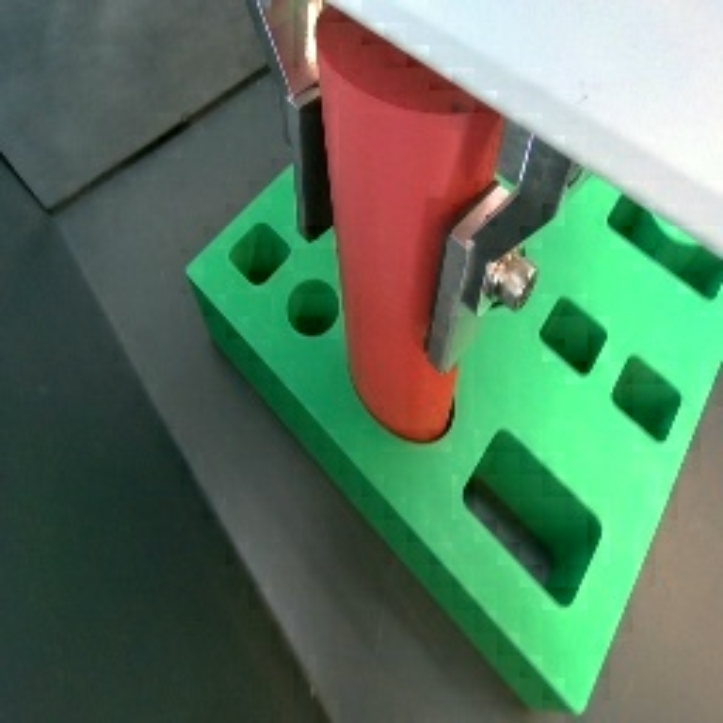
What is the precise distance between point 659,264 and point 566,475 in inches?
5.32

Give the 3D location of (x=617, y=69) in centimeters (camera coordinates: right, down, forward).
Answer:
(3.8, -3.2, 6.3)

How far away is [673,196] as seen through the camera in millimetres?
63

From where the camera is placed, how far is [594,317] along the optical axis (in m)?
0.225

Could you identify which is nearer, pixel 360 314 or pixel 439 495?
pixel 360 314

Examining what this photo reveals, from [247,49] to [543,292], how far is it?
0.284 metres

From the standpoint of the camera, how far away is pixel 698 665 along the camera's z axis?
0.685 feet

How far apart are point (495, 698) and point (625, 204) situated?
0.730ft

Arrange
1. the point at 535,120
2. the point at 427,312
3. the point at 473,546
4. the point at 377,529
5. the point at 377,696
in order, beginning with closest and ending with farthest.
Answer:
the point at 535,120 → the point at 427,312 → the point at 473,546 → the point at 377,696 → the point at 377,529

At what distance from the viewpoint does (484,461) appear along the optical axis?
0.763ft

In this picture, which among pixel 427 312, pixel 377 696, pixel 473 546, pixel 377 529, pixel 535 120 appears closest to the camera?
pixel 535 120

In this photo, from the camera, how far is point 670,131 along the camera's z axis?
61 millimetres

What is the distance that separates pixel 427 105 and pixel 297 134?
0.054 m

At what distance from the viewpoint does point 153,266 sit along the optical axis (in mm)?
299

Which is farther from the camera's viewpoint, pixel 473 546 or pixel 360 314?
pixel 473 546

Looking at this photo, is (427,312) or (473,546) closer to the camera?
(427,312)

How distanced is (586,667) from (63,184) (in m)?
0.377

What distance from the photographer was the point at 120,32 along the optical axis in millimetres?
317

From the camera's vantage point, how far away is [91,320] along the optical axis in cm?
27.9

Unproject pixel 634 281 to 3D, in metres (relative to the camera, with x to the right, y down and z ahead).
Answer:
(0.150, -0.033, 0.233)

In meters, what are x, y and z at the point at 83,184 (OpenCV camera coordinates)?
(-0.196, -0.098, 0.319)

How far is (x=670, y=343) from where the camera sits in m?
0.219
